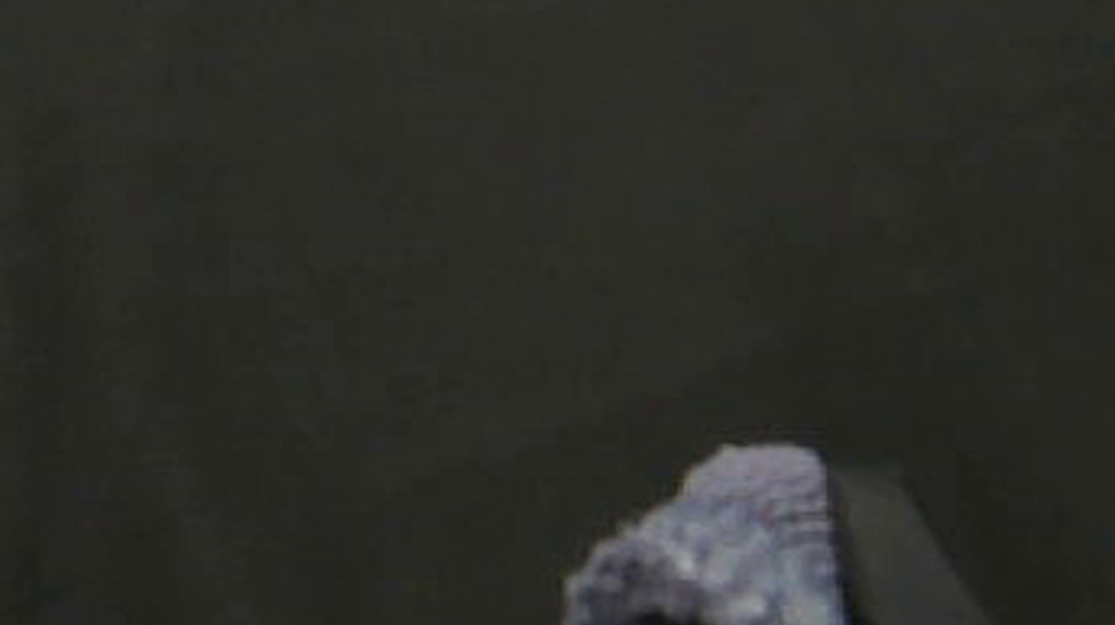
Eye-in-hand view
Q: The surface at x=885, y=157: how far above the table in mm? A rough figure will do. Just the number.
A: 0
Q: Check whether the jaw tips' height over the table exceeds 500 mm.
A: No.
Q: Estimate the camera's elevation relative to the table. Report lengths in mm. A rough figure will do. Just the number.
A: 463
